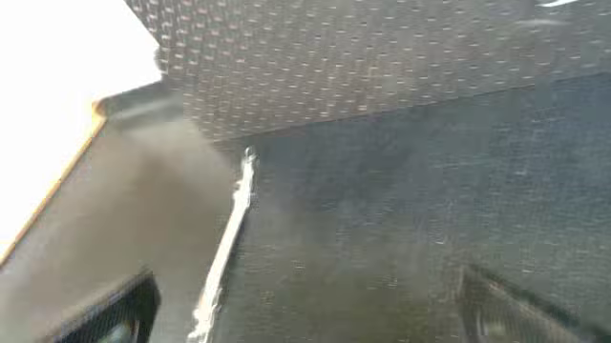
- Still short of the wrench @ column 227, row 243 after the jaws advance 10 cm straight ahead?
- yes
- Is the wrench @ column 227, row 243 sitting left or right of the fingertips?
- Looks like left.
